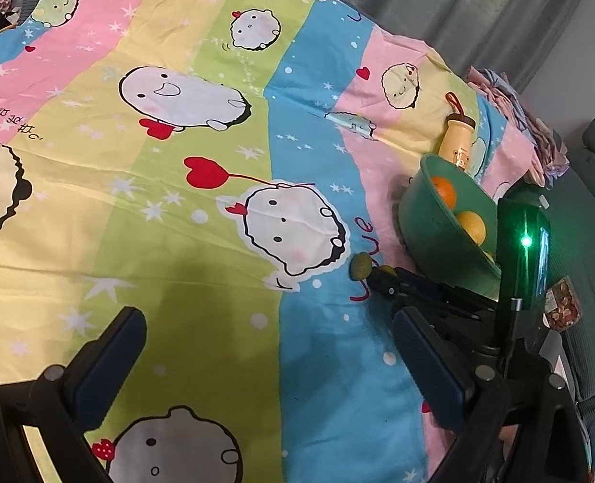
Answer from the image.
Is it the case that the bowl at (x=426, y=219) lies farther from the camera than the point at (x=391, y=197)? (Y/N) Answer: N
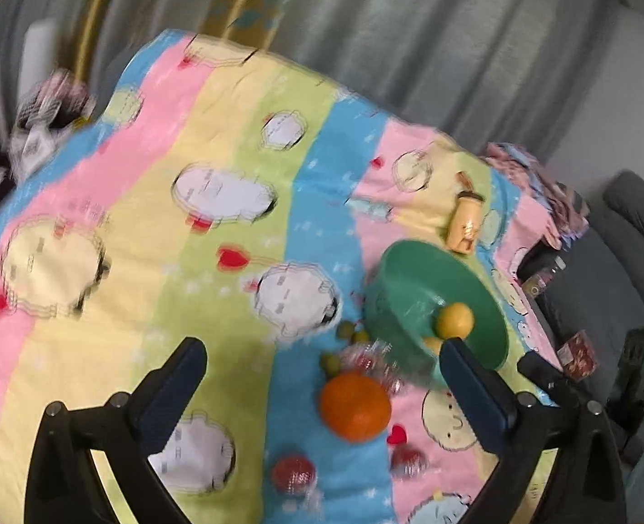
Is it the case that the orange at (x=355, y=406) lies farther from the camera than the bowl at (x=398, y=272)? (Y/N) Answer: N
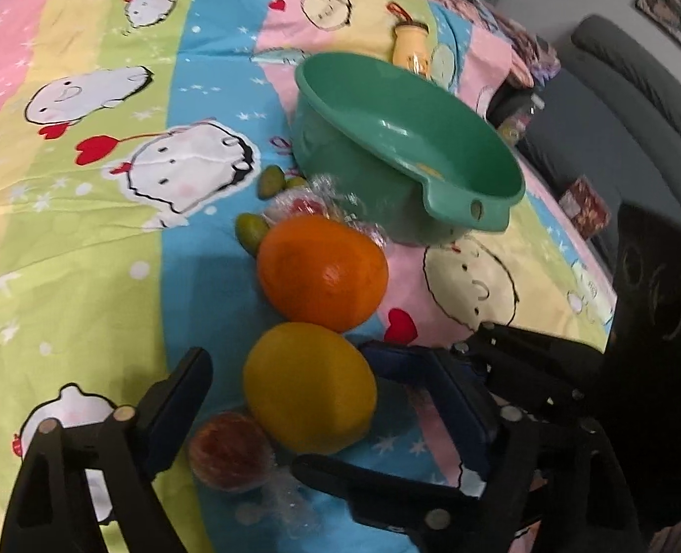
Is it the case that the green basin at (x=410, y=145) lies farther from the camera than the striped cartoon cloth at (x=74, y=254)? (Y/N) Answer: Y
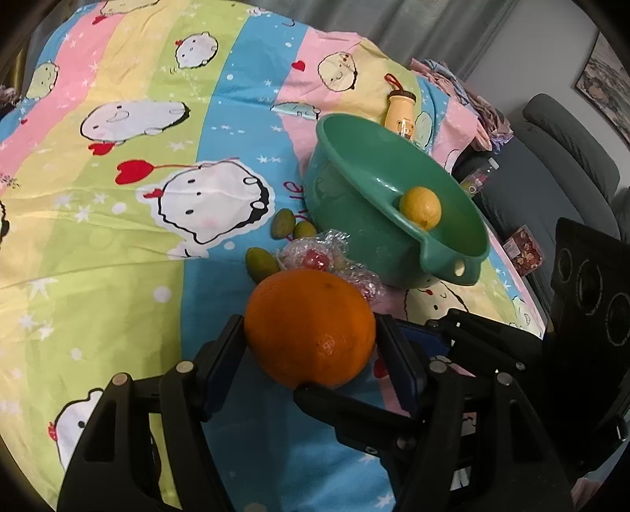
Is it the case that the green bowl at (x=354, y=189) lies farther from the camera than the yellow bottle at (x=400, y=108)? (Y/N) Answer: N
